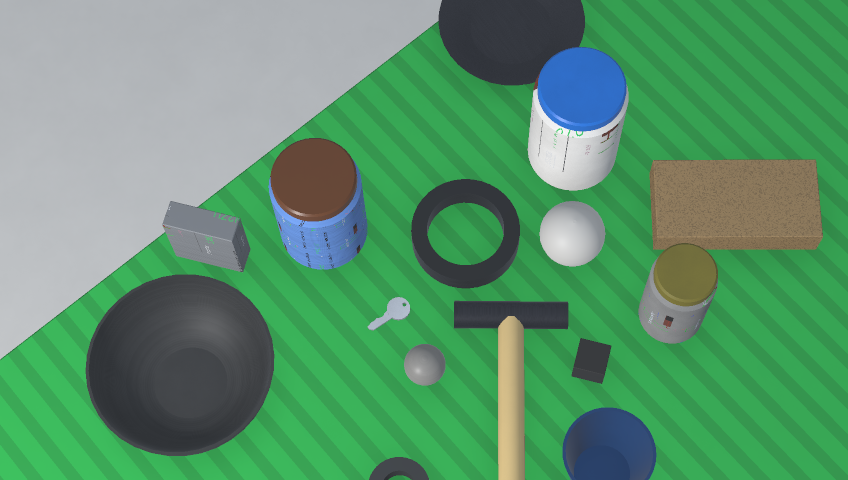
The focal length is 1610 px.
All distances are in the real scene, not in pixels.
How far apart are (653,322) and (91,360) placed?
1.733ft

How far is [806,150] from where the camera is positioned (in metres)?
1.63

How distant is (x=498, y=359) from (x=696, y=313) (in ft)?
0.64

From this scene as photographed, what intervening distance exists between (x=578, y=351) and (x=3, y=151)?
1.17m

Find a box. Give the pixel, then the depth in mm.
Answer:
(736, 204), 1576 mm

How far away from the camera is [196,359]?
5.123 feet

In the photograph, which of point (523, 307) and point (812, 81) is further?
point (812, 81)

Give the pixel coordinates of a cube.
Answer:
(591, 360)

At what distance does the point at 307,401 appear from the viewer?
1548 mm

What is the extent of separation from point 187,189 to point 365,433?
0.90 meters

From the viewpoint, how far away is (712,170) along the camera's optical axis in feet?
5.21

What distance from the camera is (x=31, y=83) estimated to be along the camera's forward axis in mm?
2419

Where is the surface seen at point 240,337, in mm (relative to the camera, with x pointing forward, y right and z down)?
(1551, -177, 94)

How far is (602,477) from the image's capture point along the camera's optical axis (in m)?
1.51

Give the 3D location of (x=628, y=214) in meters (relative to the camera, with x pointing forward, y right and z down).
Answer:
(1.612, 0.205, -0.026)

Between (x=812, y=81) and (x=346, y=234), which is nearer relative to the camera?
(x=346, y=234)

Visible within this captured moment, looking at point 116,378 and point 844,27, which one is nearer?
point 116,378

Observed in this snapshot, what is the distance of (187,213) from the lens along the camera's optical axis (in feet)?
5.02

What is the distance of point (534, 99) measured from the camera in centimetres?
151.5
